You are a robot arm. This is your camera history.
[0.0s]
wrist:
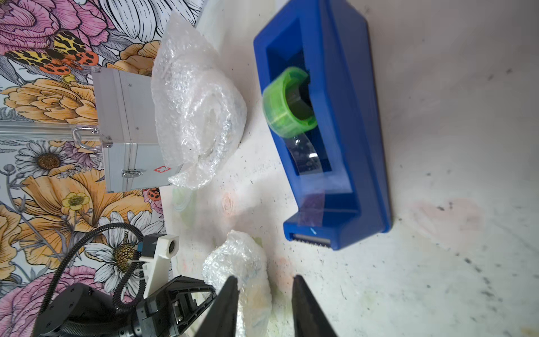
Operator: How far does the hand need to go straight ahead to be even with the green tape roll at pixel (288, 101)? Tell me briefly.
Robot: Around 59 mm to go.
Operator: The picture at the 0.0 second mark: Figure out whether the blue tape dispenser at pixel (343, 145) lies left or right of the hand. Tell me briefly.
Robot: Right!
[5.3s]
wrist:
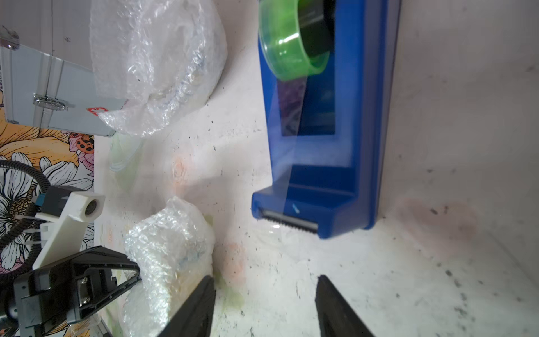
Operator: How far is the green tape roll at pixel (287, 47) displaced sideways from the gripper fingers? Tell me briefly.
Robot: Looks like 9 mm right.
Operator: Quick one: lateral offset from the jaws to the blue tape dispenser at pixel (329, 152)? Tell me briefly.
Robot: About 31 mm right, I think.
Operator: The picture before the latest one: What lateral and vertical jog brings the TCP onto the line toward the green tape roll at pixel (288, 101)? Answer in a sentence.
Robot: Translate 13 mm right and 73 mm up.
